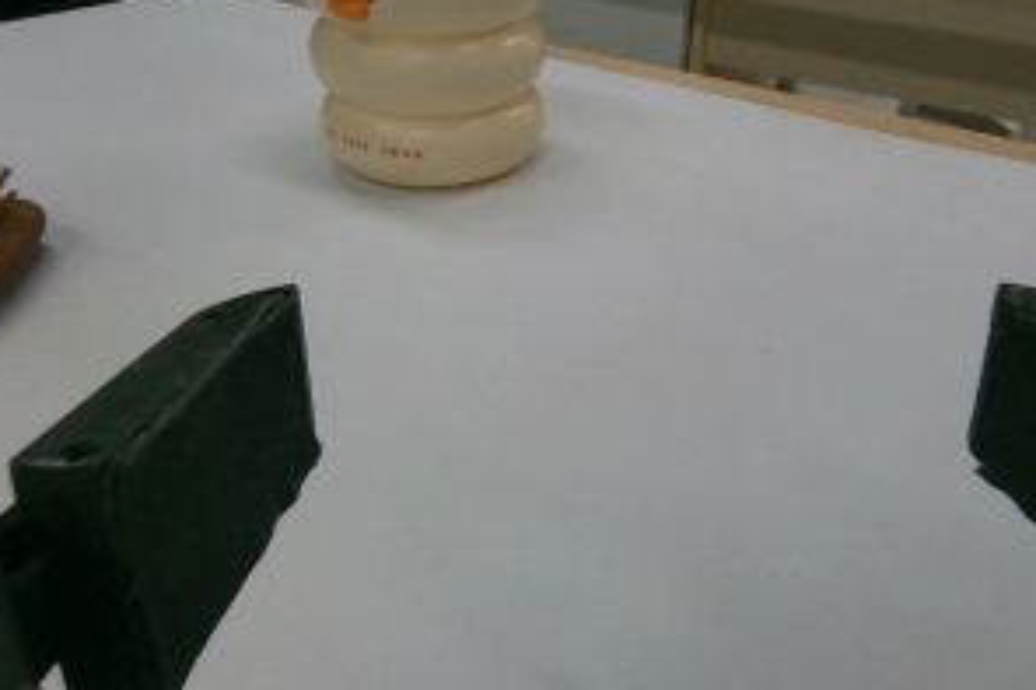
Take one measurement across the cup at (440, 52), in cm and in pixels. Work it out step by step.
Actual span ~ 9.7 cm
Opposite edges: (309, 52), (544, 52)
Apparent span = 544 - 309 = 235 px
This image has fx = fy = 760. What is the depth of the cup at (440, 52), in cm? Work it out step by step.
Distance = focal length * actual span / apparent span = 760 * 9.7 / 235 = 31.4 cm
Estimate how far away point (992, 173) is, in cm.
36.1
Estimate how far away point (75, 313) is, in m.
0.246
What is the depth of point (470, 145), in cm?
31.9
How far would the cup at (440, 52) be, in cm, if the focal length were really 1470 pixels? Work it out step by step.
Distance = focal length * actual span / apparent span = 1470 * 9.7 / 235 = 60.7 cm
